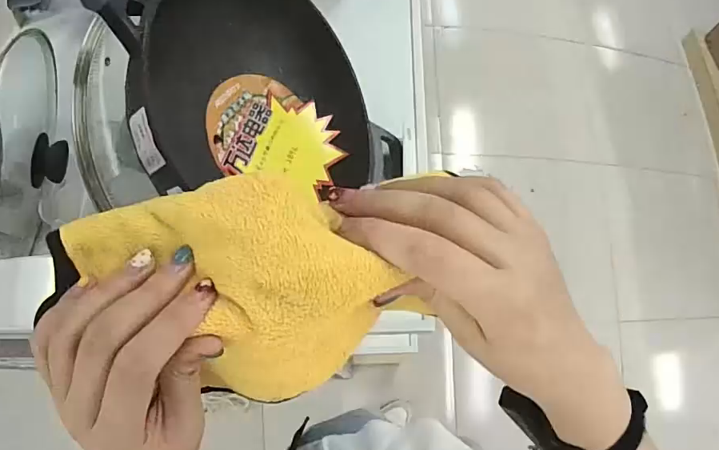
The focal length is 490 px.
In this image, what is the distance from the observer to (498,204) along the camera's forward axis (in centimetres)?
23.9

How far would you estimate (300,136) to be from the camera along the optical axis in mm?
592

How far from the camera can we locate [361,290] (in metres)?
0.20

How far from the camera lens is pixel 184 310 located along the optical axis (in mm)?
198

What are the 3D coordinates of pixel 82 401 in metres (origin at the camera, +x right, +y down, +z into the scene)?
(-0.124, 0.070, 0.181)

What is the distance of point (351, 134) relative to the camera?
2.025ft

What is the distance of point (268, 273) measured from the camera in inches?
7.76

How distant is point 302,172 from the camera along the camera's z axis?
1.885 ft

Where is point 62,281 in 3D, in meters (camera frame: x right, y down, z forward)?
(-0.148, 0.021, 0.211)

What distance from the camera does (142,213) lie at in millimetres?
216

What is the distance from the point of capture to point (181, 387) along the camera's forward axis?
21.1cm
